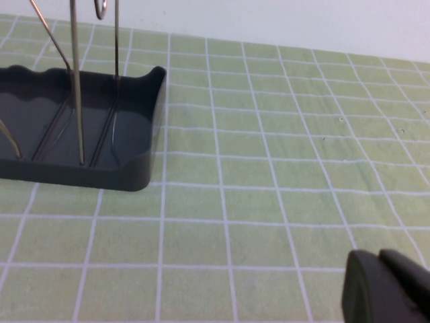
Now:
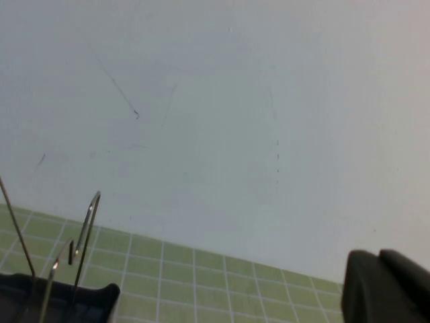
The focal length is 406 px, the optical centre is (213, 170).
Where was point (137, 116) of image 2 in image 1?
out of view
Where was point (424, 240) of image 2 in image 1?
out of view
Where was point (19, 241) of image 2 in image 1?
[48, 47]
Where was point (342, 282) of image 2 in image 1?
[417, 60]
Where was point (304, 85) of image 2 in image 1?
out of view
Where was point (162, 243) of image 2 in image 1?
[205, 39]
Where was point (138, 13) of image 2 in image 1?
out of view
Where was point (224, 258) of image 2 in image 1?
[278, 47]
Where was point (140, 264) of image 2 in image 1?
[184, 59]
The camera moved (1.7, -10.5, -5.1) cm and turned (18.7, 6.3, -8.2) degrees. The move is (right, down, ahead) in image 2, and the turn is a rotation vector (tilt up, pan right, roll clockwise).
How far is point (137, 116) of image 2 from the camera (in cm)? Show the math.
Same point in image 1: out of view, so can't triangulate
Estimated depth ~ 55.4 cm
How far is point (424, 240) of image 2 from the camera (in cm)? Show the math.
Same point in image 1: out of view, so can't triangulate
Estimated depth ~ 65.6 cm
